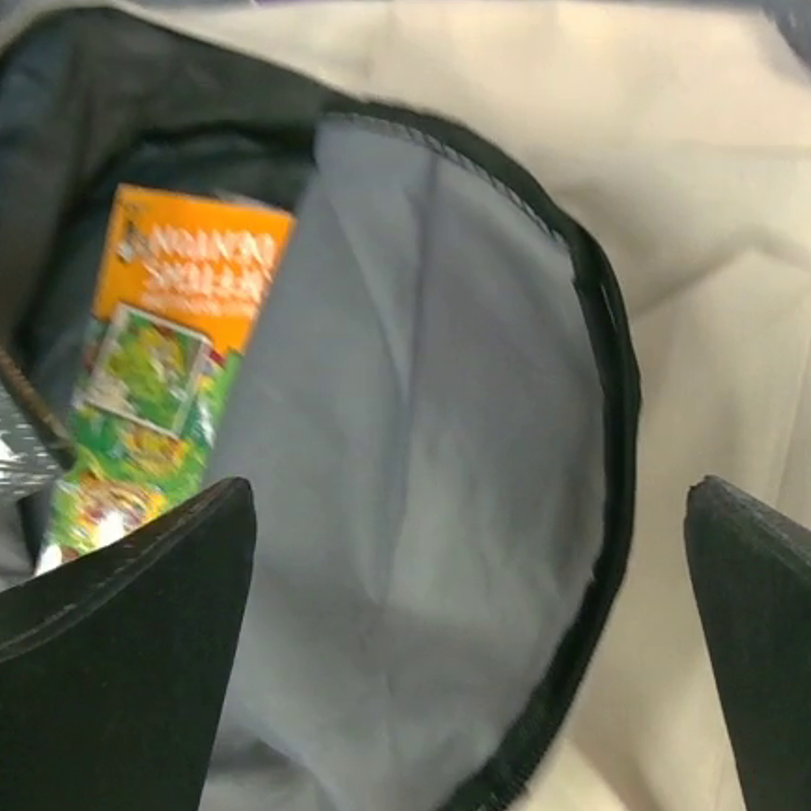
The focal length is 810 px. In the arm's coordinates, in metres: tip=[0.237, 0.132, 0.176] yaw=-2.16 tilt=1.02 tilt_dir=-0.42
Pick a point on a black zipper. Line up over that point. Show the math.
Black zipper: at (490, 791)
Spot straight below the gripper: (544, 490)
Offset right in the image: about -0.011 m
Offset up in the image: about -0.074 m
Image right, in the arm's axes = (cos(yaw), sin(yaw)) = (cos(-2.16), sin(-2.16)) = (-0.556, -0.831)
Image up, in the arm's axes = (-sin(yaw), cos(yaw)) = (0.831, -0.556)
Move = offset right * image right + offset up * image up = -0.011 * (-0.556, -0.831) + (-0.074) * (0.831, -0.556) = (-0.055, 0.050) m
Goal = tip + move = (0.237, 0.132) + (-0.055, 0.050) = (0.182, 0.182) m
Length of the move = sqrt((-0.055)^2 + 0.050^2) = 0.074 m
Lined up before the move (within 0.02 m)? 0.074 >= 0.02, so no
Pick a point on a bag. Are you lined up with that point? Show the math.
Bag: at (555, 165)
Spot straight below the gripper: (544, 490)
Offset right in the image: about -0.005 m
Offset up in the image: about 0.111 m
Image right, in the arm's axes = (cos(yaw), sin(yaw)) = (cos(-2.16), sin(-2.16)) = (-0.556, -0.831)
Image up, in the arm's axes = (-sin(yaw), cos(yaw)) = (0.831, -0.556)
Move = offset right * image right + offset up * image up = -0.005 * (-0.556, -0.831) + 0.111 * (0.831, -0.556) = (0.095, -0.058) m
Goal = tip + move = (0.237, 0.132) + (0.095, -0.058) = (0.332, 0.074) m
Length of the move = sqrt(0.095^2 + (-0.058)^2) = 0.111 m
Lined up (within 0.02 m)? 0.111 >= 0.02, so no
